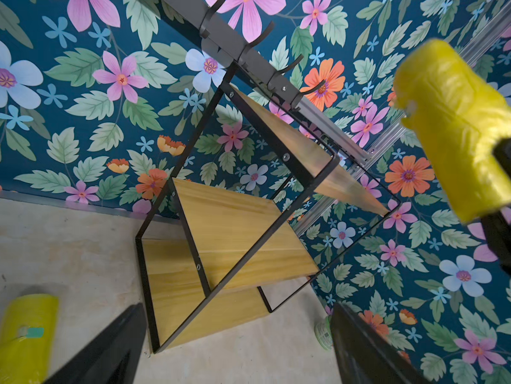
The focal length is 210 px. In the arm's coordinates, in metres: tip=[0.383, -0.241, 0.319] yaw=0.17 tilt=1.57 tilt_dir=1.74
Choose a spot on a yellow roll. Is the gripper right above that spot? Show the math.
Yellow roll: pixel (19, 359)
Going straight down, the gripper lands: below the picture
Error right in the picture ≈ -0.104 m
Error up in the picture ≈ 0.062 m
Picture right, in the arm's axes = (cos(yaw), sin(yaw)) = (cos(0.17), sin(0.17)) = (0.986, 0.169)
Picture up, in the arm's axes = (-sin(yaw), cos(yaw)) = (-0.169, 0.986)
Move = error right × picture right + error up × picture up = -0.104 × (0.986, 0.169) + 0.062 × (-0.169, 0.986) = (-0.113, 0.044) m
Target = tip + move = (0.383, -0.241) + (-0.113, 0.044) = (0.270, -0.197) m
Length of the move = √((-0.113)² + 0.044²) = 0.121 m
Lined up (within 0.02 m)? 0.121 ≥ 0.02, so no
